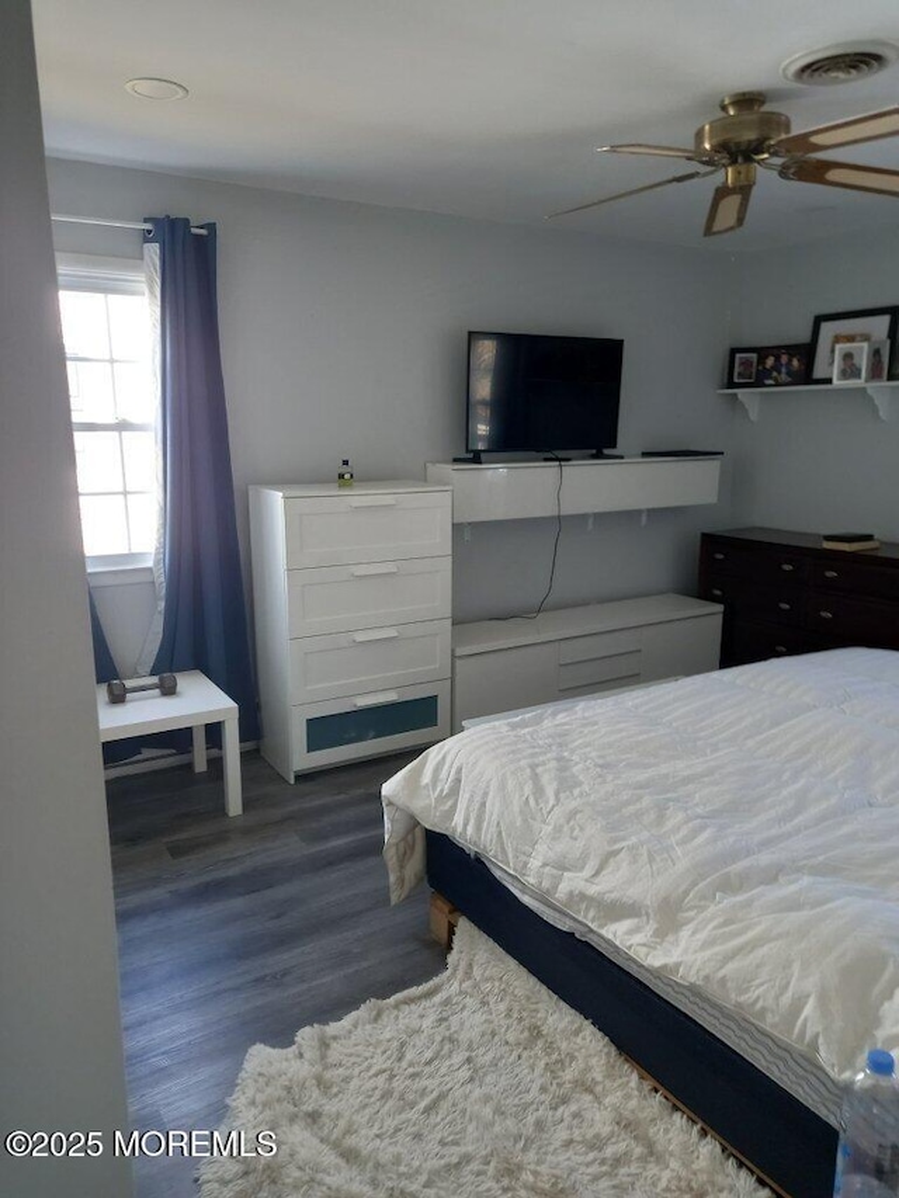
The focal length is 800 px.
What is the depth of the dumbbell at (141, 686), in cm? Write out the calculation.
Edge pixels: (106, 693), (177, 684)
Physical span ≈ 27.7 cm
Span in pixels = sqrt((177 - 106)^2 + (693 - 684)^2) = 72 px
Depth = focal length * physical span / span in pixels = 800 * 27.7 / 72 = 307.8 cm
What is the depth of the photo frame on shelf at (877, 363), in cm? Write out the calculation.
Edge pixels: (879, 340), (876, 382)
Physical span ≈ 21.4 cm
Span in pixels = sqrt((879 - 876)^2 + (382 - 340)^2) = 42 px
Depth = focal length * physical span / span in pixels = 800 * 21.4 / 42 = 407.6 cm
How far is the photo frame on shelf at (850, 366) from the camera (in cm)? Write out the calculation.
Edge pixels: (850, 342), (850, 386)
Physical span ≈ 22.3 cm
Span in pixels = 386 - 342 = 44 px
Depth = focal length * physical span / span in pixels = 800 * 22.3 / 44 = 405.5 cm
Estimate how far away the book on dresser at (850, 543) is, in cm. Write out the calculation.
Edge pixels: (822, 542), (879, 542)
Physical span ≈ 28.4 cm
Span in pixels = 879 - 822 = 57 px
Depth = focal length * physical span / span in pixels = 800 * 28.4 / 57 = 398.6 cm
